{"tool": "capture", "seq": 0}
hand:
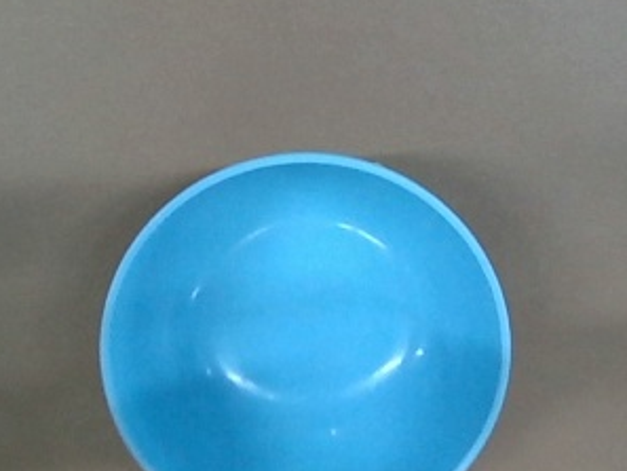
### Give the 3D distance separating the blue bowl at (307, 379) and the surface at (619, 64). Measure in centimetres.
16.9

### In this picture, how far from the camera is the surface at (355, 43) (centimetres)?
30.3

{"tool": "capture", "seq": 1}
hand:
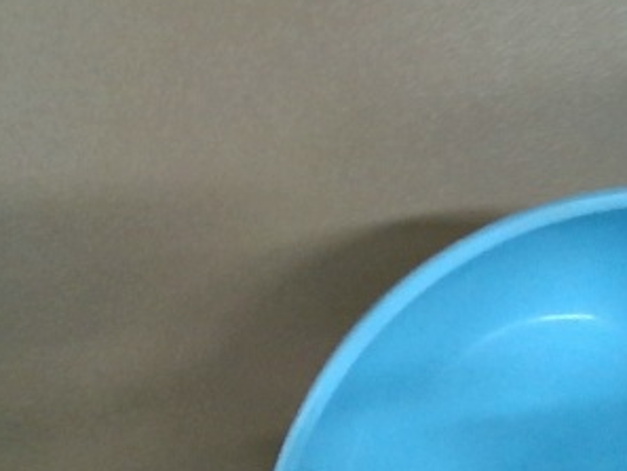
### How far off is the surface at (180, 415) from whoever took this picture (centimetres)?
18.3

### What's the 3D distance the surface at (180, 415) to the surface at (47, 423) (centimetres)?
2.9

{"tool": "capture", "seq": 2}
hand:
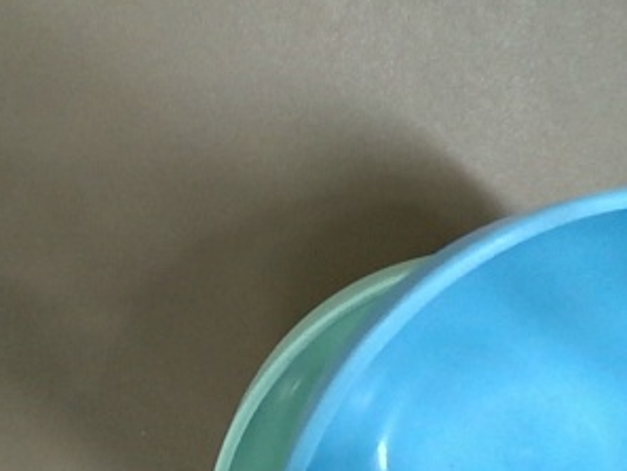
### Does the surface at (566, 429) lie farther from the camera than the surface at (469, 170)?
No.

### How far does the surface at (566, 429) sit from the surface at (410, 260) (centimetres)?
6.3

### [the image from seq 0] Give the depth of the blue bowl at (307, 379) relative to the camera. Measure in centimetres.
32.0

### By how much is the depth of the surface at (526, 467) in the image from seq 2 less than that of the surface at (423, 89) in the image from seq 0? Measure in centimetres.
12.2

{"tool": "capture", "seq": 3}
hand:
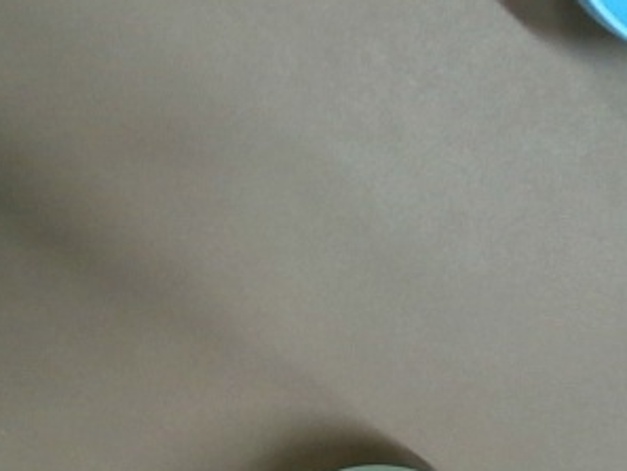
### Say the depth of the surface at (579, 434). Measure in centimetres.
38.3

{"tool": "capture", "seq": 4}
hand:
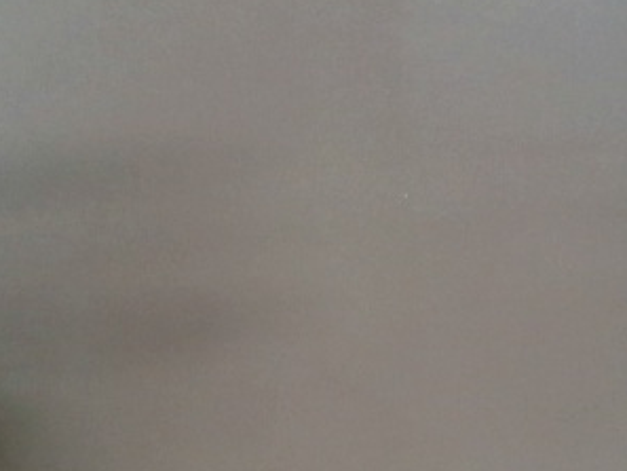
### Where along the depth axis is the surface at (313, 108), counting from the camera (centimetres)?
50.4

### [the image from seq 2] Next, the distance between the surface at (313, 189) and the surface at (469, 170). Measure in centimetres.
4.6

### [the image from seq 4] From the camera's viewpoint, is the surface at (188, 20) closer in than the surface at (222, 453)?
Yes.

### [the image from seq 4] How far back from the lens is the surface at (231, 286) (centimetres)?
53.4

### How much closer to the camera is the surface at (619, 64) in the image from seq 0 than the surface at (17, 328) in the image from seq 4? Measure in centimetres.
24.0

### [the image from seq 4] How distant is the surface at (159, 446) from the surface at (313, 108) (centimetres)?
25.5

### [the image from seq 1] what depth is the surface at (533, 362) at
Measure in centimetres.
17.8

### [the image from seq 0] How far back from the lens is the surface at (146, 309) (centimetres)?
28.5

